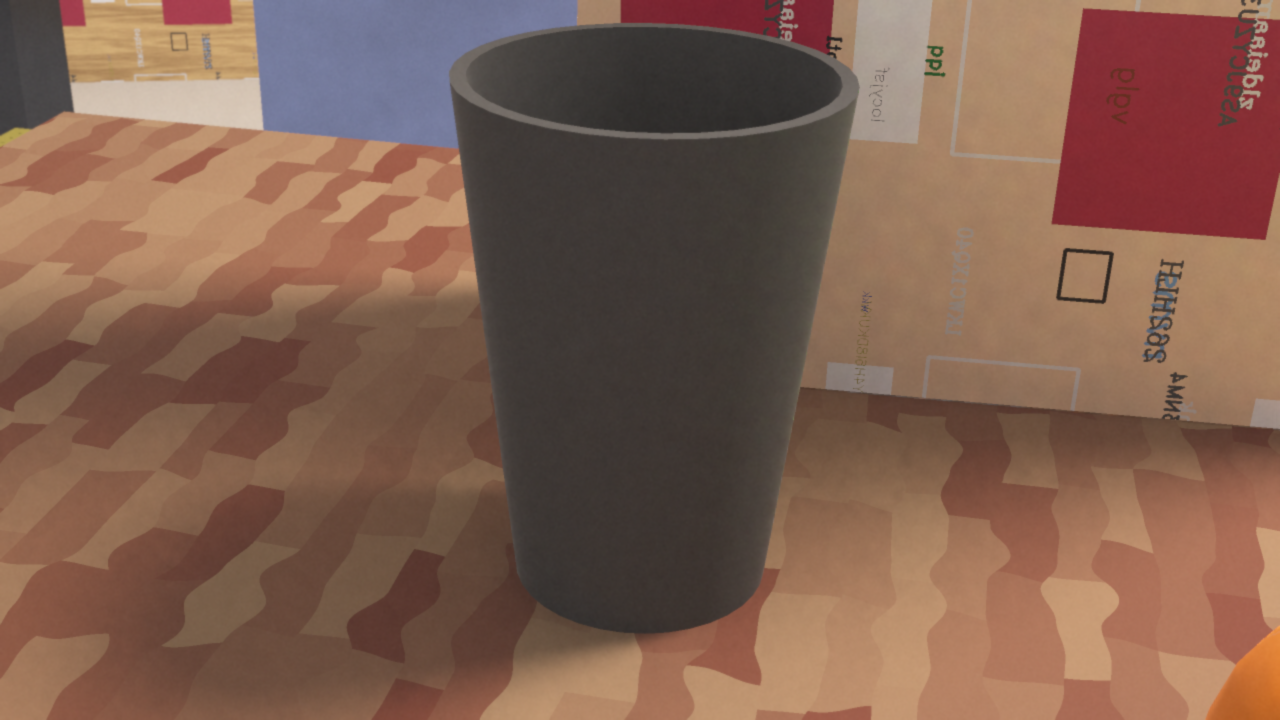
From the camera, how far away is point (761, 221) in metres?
0.27

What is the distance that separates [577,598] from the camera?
31.0 centimetres

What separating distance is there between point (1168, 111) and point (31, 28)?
6.193 ft

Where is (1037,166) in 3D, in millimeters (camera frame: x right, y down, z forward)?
(92, -45, 372)

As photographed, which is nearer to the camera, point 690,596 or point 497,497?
point 690,596

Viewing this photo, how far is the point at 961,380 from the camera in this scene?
1.307ft

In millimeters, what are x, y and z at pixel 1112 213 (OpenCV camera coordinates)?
(110, -34, 374)

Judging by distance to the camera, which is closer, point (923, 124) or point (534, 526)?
point (534, 526)

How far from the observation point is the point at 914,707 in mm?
293

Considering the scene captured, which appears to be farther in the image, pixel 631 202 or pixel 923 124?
pixel 923 124

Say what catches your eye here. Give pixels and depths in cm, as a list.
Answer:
- cup (647, 299): 27.1 cm

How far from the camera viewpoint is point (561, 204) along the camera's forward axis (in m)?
0.27

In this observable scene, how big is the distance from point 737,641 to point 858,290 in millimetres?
114

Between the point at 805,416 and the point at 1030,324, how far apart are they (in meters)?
0.06

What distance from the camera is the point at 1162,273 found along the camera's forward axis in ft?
1.24

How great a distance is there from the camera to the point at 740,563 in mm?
312

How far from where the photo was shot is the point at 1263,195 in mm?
367

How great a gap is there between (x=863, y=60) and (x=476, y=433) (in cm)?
12.5
